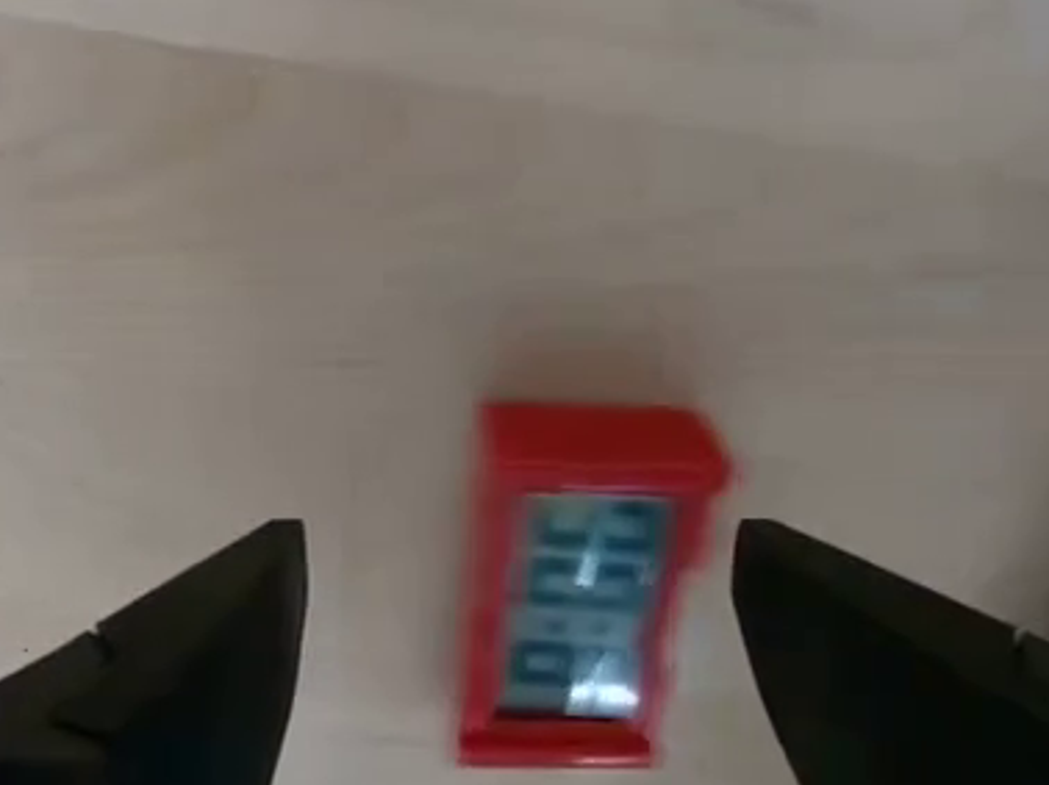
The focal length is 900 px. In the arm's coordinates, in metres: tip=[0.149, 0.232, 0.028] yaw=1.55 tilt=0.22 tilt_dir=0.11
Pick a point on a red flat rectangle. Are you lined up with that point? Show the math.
Red flat rectangle: pixel (592, 581)
Spot straight below the gripper: (504, 462)
Offset right in the image ~ 0.014 m
Offset up in the image ~ -0.021 m
Image right, in the arm's axes = (cos(yaw), sin(yaw)) = (cos(1.55), sin(1.55)) = (0.021, 1.000)
Image up, in the arm's axes = (-sin(yaw), cos(yaw)) = (-1.000, 0.021)
Move = offset right * image right + offset up * image up = 0.014 * (0.021, 1.000) + (-0.021) * (-1.000, 0.021) = (0.021, 0.014) m
New position = tip + move = (0.149, 0.232) + (0.021, 0.014) = (0.170, 0.246) m
Length of the move = sqrt(0.021**2 + 0.014**2) = 0.025 m
Lined up (within 0.02 m)? 0.025 >= 0.02, so no
